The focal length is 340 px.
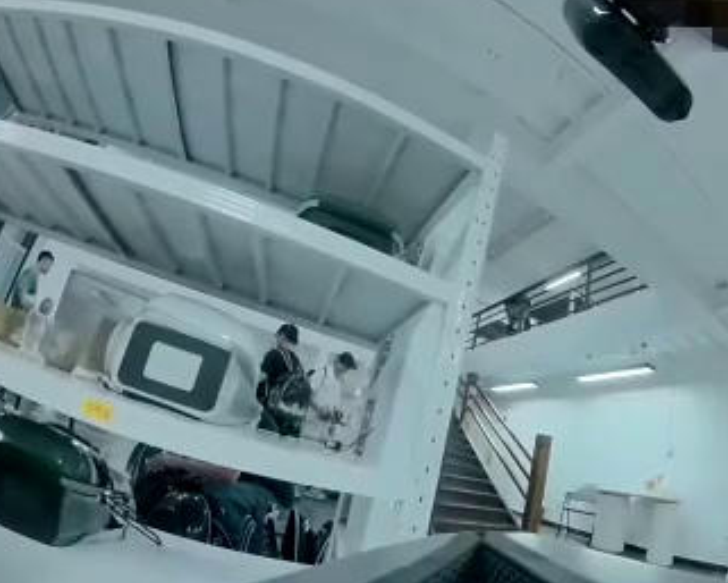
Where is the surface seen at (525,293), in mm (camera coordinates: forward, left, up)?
(4505, -2236, 33)

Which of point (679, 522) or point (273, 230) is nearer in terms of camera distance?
point (273, 230)

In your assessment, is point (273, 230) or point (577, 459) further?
point (577, 459)

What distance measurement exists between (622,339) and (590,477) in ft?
5.917

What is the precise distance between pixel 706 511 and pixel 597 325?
2.294 m

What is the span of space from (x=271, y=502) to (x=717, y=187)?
2.846 meters

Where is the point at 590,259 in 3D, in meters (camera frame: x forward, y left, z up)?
(3.398, -2.534, 0.477)

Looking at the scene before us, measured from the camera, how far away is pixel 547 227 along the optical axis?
3340 millimetres

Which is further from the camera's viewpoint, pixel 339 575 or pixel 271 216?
pixel 271 216

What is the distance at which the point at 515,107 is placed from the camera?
5.464ft

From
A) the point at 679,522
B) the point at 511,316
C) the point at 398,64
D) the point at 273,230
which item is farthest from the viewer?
the point at 511,316

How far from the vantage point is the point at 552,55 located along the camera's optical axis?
1.349 m

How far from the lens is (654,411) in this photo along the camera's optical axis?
2.745 m

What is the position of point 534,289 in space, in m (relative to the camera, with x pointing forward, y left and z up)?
(4.296, -2.269, 0.101)

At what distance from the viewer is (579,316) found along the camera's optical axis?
325.6cm

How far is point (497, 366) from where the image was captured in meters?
4.451

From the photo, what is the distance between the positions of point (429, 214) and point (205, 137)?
802 millimetres

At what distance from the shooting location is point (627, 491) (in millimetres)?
2584

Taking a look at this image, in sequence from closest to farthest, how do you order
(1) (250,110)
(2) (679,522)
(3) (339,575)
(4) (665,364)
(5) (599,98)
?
(3) (339,575), (1) (250,110), (5) (599,98), (2) (679,522), (4) (665,364)

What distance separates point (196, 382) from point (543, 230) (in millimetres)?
3616

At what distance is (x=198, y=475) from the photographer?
50.94 inches

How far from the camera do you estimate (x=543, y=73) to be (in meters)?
1.443

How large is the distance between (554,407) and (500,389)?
0.991 m
